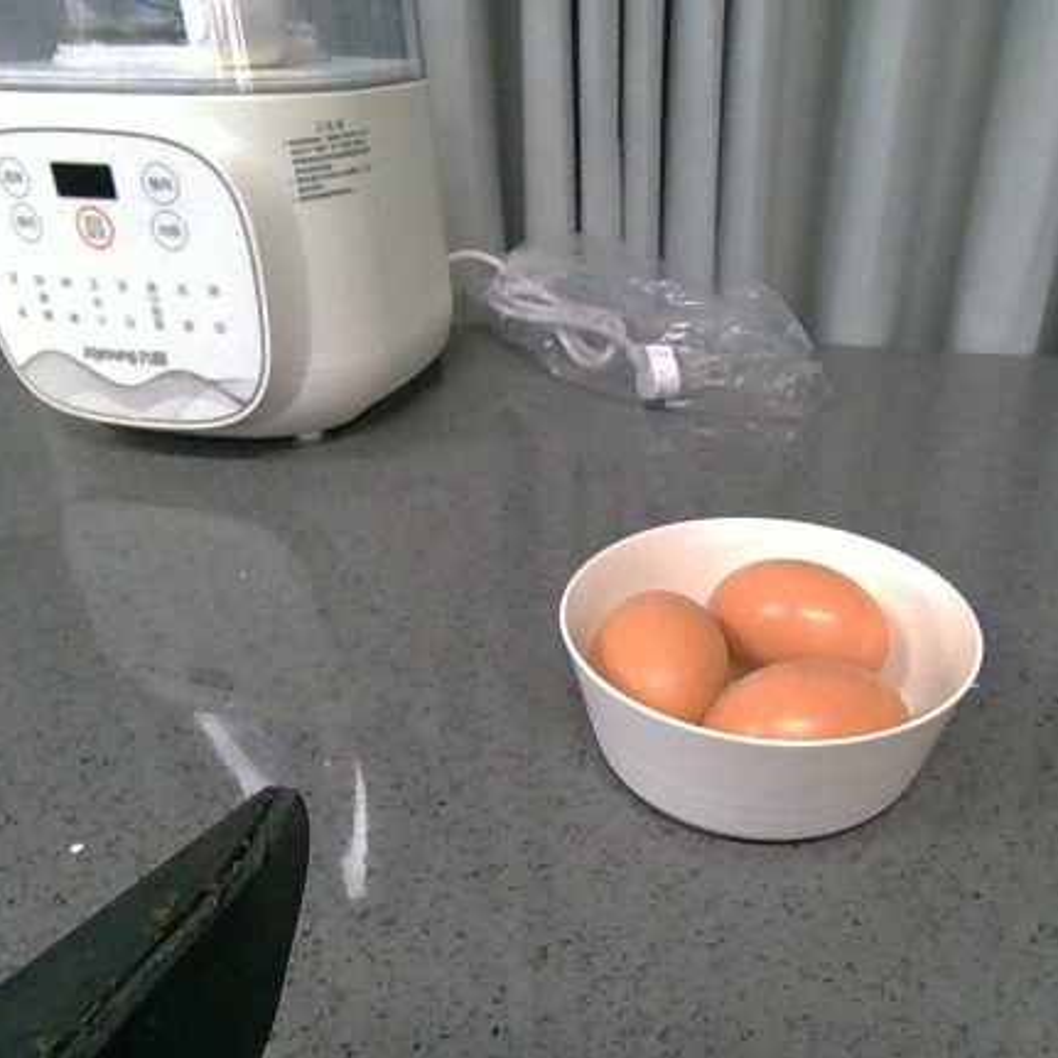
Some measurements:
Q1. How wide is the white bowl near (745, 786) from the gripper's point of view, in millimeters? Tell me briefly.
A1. Measured across, the white bowl near (745, 786) comes to 103 mm.

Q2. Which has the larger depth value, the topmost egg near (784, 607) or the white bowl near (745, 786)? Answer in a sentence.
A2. Of the two, the topmost egg near (784, 607) and the white bowl near (745, 786), the farther is the topmost egg.

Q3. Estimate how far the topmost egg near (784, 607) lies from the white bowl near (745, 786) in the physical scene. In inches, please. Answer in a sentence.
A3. A straight line from the white bowl near (745, 786) to the topmost egg near (784, 607) would be 2.8 in long.

